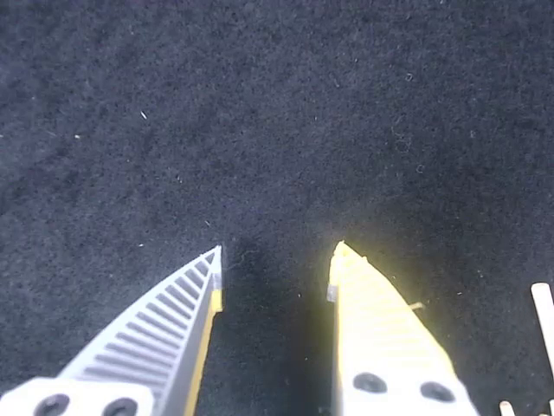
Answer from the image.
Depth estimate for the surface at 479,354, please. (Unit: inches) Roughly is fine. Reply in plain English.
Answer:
From the lens, the surface at 479,354 is about 6 inches away.
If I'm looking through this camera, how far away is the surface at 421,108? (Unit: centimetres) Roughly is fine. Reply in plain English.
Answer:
The depth of the surface at 421,108 is 14 centimetres.
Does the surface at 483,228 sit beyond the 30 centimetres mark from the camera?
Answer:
no
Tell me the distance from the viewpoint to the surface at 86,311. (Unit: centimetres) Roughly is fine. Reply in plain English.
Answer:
The surface at 86,311 sits 13 centimetres from the camera.
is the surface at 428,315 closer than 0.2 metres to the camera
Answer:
yes
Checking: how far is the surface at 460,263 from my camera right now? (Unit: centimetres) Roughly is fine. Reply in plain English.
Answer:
The surface at 460,263 is at a depth of 14 centimetres.
